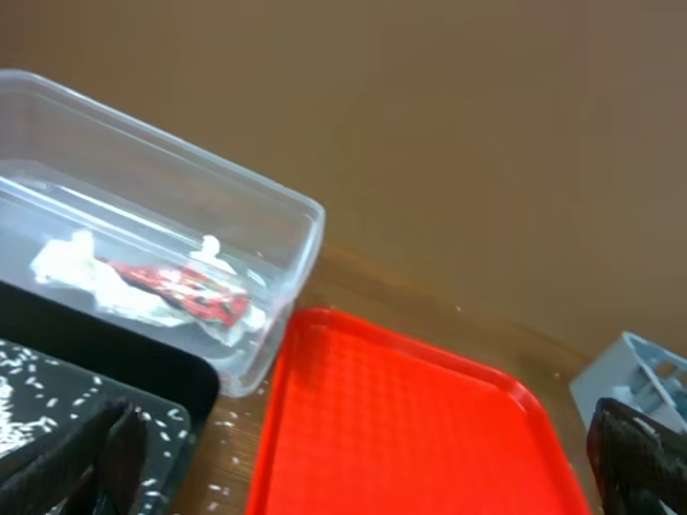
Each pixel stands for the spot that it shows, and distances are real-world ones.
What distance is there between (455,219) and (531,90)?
0.595 feet

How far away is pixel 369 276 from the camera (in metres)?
0.617

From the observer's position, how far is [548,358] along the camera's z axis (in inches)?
25.19

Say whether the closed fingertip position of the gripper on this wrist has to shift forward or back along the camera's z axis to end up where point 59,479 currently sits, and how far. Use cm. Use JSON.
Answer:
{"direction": "back", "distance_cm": 2.2}

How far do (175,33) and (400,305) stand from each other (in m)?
0.418

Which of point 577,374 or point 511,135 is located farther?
point 577,374

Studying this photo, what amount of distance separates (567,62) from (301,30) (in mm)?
307

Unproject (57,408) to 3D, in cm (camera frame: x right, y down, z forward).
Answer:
(-18.0, 9.6, 30.0)

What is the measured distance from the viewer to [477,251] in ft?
2.084

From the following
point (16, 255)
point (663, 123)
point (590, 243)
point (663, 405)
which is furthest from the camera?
point (590, 243)

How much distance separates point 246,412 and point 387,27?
42.9 cm

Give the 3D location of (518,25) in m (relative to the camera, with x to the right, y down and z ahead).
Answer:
(0.196, -0.260, 0.508)

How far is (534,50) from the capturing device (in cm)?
51.9

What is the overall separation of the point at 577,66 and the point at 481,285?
30.3cm

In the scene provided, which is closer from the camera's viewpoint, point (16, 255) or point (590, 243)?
point (16, 255)

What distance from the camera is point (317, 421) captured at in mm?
377

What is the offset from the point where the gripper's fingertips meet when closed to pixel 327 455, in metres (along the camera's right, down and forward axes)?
(-0.016, 0.117, 0.258)

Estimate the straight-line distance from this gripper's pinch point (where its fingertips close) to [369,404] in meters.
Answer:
0.338

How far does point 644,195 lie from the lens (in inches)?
22.89

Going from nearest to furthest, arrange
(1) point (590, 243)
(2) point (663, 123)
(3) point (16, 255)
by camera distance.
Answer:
(3) point (16, 255) → (2) point (663, 123) → (1) point (590, 243)

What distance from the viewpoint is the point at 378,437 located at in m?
0.389

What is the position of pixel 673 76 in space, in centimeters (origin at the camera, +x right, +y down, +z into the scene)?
(38.3, -21.0, 51.7)

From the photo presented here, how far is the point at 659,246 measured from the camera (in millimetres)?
611

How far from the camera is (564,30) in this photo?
506 mm

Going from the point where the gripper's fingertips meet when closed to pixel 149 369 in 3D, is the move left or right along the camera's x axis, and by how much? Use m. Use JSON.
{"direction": "left", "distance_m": 0.138}

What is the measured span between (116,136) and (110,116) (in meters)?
0.019

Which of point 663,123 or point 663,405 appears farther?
point 663,123
